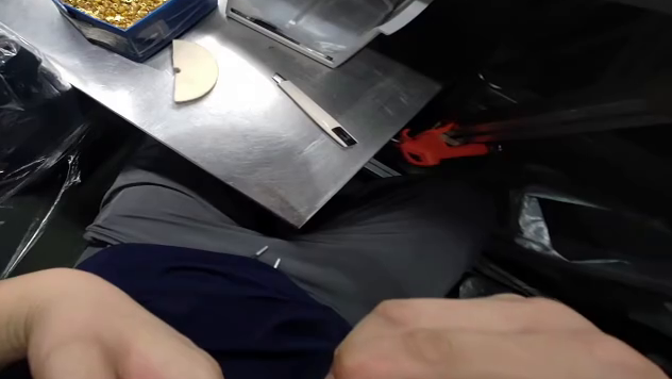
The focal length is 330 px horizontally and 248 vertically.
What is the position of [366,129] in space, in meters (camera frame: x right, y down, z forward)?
(0.036, -0.094, 0.428)

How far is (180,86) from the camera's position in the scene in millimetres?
328

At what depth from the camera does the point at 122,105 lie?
0.318 metres

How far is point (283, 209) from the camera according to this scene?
396 millimetres

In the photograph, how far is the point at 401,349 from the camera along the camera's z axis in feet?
0.459

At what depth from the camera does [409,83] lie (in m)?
0.448

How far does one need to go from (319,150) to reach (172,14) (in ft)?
0.863

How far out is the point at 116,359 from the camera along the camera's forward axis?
12.5cm

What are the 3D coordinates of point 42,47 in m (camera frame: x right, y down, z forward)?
(-0.336, -0.220, 0.273)

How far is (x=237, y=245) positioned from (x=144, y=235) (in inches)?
4.32

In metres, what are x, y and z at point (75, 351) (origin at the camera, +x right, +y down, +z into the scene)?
(-0.091, 0.080, 0.112)

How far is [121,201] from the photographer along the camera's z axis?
14.55 inches

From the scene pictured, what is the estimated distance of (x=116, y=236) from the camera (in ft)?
1.125

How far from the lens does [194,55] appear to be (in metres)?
0.330
